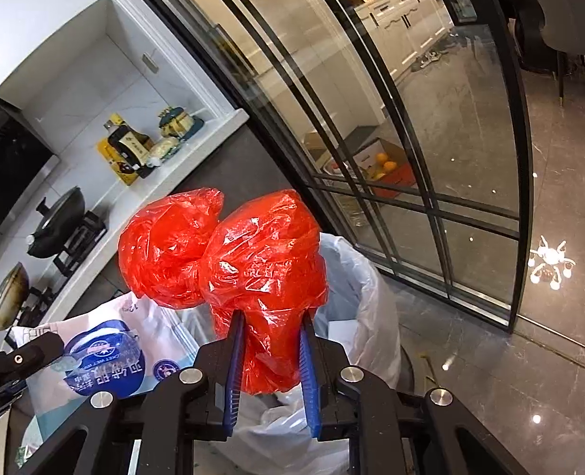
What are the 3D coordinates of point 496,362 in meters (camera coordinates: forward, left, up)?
(0.684, -0.635, -0.372)

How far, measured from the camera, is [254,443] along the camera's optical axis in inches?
8.04

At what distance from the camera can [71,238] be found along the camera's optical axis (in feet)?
2.882

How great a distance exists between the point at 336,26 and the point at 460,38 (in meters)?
0.231

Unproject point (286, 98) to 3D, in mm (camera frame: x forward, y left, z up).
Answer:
(756, 13, 385)

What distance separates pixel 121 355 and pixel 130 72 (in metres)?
1.382

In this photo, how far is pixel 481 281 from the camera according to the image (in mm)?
740

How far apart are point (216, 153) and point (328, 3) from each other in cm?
55.4

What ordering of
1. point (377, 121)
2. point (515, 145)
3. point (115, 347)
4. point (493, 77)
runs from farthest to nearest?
point (377, 121) > point (515, 145) > point (493, 77) > point (115, 347)

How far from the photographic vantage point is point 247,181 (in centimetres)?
91.4

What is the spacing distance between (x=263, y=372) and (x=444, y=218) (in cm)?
68.0

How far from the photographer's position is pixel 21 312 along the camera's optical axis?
2.563ft

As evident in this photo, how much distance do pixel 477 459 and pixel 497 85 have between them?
0.456 metres

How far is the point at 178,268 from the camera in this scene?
0.139 metres

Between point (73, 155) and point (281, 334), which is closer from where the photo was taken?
point (281, 334)

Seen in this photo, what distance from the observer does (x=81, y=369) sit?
0.448ft

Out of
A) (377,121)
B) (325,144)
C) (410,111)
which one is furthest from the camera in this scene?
(325,144)

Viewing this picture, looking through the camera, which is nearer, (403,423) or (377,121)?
(403,423)

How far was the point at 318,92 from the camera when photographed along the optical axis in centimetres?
63.1

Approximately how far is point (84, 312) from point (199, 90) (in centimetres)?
78.1

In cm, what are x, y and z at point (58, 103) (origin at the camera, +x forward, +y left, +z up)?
(88.7, 101.0, 60.8)

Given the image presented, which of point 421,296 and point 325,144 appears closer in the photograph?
point 325,144

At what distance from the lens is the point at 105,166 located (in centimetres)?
110.0
